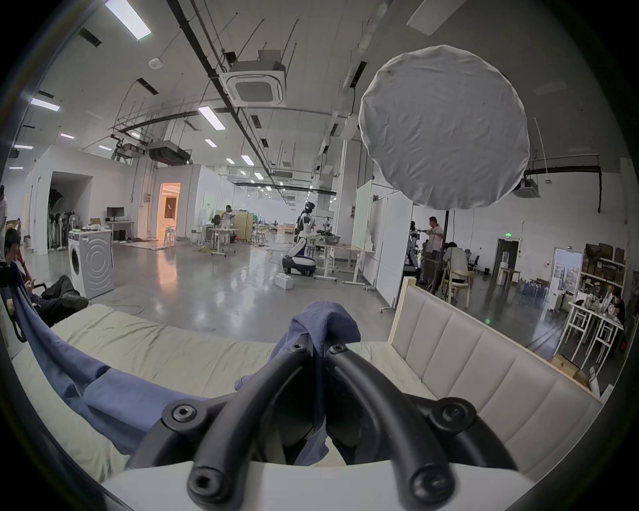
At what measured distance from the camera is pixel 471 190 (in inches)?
27.18

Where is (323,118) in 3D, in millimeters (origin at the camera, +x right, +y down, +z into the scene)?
(139, -4593, 5238)

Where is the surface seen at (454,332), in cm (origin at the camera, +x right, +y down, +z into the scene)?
(48.6, 27.6, 53.5)

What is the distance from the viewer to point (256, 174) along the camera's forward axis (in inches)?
277.82

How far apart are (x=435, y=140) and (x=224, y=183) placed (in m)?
7.931

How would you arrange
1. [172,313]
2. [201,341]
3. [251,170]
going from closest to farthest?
[201,341] < [172,313] < [251,170]

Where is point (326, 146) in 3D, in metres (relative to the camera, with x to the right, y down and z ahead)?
(0.268, -4.073, 6.323)

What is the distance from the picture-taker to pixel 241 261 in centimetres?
458.6

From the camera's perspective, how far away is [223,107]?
319.2 centimetres

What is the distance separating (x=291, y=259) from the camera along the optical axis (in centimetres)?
393.1

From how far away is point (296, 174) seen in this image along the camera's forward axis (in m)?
7.302

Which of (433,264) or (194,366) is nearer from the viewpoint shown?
(194,366)

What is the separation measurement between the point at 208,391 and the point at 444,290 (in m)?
3.816

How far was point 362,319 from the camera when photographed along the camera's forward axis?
88.78 inches

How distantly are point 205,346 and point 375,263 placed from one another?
3.311 m

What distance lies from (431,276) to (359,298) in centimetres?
215.1

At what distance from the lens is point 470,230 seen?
6.426 m

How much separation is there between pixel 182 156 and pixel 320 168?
534.5cm

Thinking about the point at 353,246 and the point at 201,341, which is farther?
the point at 353,246

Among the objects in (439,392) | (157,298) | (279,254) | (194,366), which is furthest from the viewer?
(279,254)

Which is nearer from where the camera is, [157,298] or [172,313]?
[172,313]

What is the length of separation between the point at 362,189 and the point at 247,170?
17.373 feet

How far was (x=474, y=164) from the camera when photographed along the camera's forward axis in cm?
59.6
